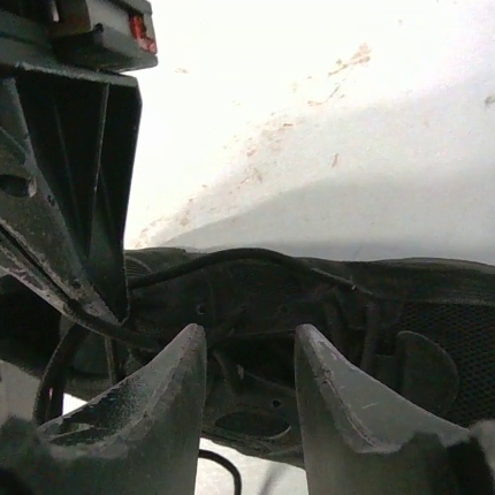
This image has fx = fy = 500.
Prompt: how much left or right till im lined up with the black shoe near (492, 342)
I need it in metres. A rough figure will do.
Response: Close to 0.08 m to the right.

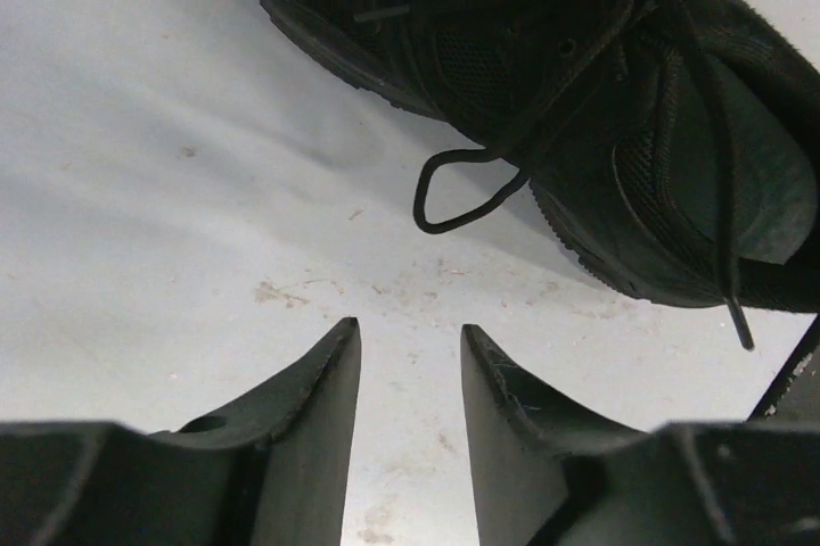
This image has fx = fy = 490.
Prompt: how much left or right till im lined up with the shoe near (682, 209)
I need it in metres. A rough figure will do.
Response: Close to 0.08 m to the right.

